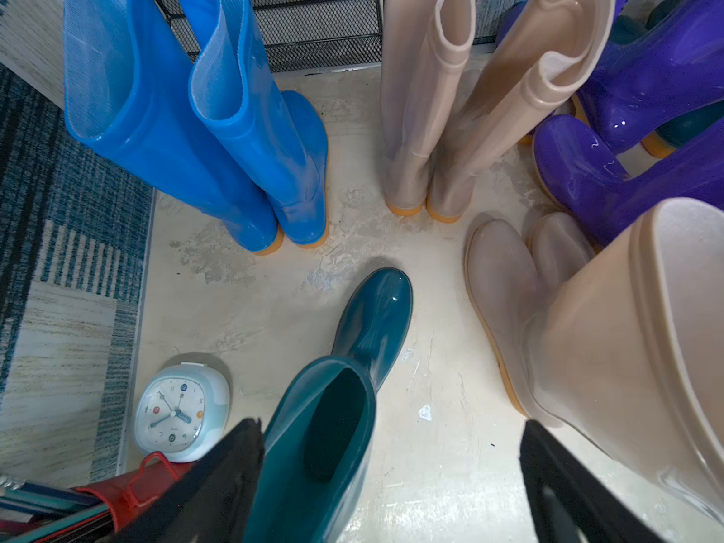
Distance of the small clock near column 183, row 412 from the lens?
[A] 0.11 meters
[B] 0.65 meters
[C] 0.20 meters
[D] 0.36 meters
D
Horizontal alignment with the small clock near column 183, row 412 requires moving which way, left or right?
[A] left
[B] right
A
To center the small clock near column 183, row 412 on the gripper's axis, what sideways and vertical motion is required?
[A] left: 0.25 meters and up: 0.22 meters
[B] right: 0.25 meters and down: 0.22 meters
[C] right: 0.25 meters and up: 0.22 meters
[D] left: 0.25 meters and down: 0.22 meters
D
